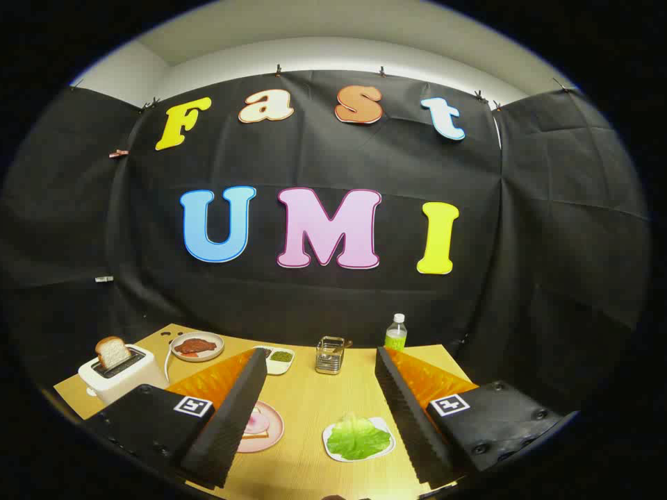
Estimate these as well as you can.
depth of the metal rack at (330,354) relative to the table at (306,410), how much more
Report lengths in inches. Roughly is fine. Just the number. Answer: 7
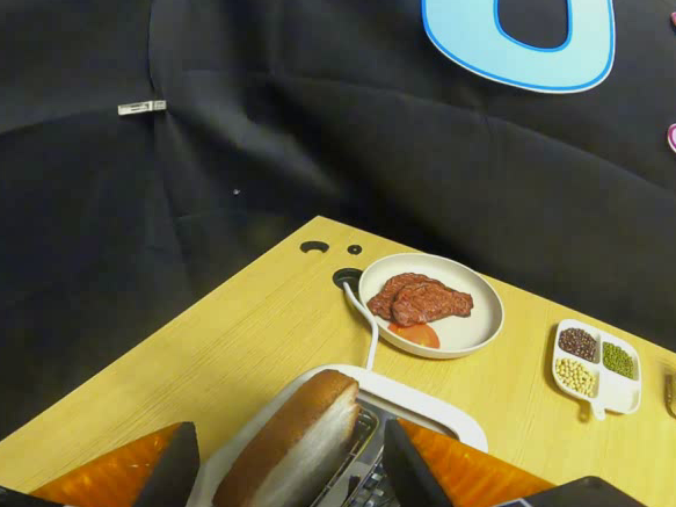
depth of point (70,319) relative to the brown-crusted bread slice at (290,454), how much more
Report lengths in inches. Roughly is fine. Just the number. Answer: 20
